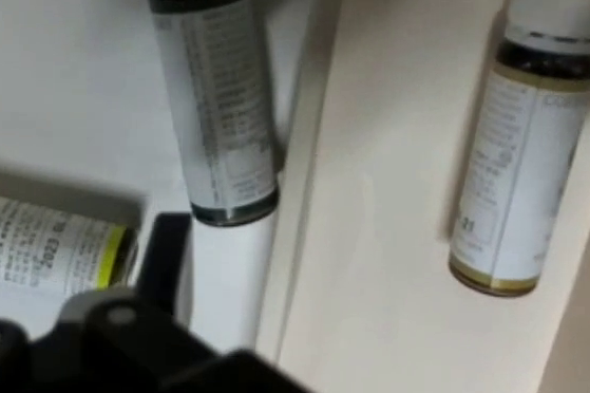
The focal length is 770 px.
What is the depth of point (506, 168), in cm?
18.6
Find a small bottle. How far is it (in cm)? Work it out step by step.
Location: (534, 105)
Edge pixels: (477, 122), (574, 148)
Apparent span = sqrt((574 - 477)^2 + (148 - 122)^2) = 100 px
Actual span: about 2.3 cm
Distance = focal length * actual span / apparent span = 770 * 2.3 / 100 = 17.7 cm
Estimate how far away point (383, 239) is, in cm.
21.9
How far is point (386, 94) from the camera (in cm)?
20.3
